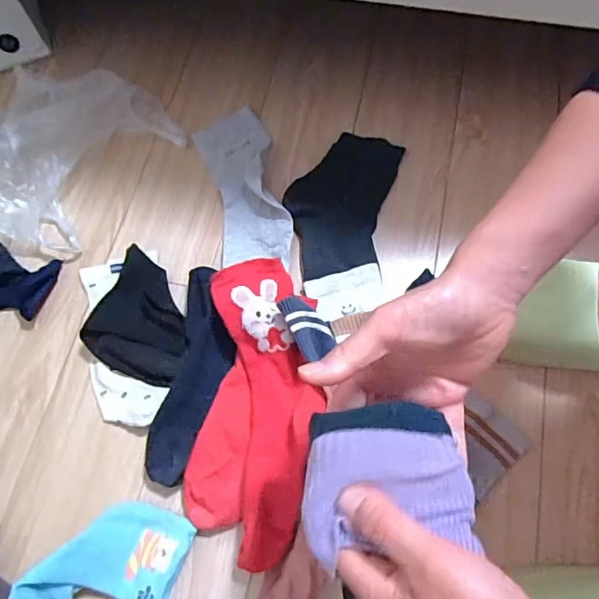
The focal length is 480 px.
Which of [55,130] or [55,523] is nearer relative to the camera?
[55,523]

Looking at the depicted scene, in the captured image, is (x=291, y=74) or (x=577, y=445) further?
(x=291, y=74)

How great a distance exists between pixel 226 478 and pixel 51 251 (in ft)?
1.070

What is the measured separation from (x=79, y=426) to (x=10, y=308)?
0.160 meters

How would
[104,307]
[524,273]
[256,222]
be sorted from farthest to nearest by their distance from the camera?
[256,222] → [104,307] → [524,273]

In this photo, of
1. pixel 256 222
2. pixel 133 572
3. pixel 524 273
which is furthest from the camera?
pixel 256 222

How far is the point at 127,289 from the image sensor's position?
0.506 m

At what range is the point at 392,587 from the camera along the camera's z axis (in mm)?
237

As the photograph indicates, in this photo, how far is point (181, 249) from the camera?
0.556 m

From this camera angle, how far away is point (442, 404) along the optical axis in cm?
32.8

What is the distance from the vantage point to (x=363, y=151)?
1.895ft

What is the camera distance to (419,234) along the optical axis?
0.550 metres

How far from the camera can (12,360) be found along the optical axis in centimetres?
51.7

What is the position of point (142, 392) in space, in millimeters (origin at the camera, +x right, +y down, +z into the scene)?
(-159, 94, 483)

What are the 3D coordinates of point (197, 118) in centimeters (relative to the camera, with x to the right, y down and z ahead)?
(-13.5, -24.0, 63.5)

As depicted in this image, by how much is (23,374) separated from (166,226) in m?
0.222

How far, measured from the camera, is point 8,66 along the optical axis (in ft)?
2.113

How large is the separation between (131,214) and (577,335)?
19.44 inches

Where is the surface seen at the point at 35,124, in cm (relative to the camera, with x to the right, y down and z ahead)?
(-30.4, -20.2, 54.9)

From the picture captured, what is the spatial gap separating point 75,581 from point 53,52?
64.7cm

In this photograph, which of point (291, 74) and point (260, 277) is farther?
point (291, 74)

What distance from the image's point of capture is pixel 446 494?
0.880 ft

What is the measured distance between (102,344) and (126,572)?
21.4cm
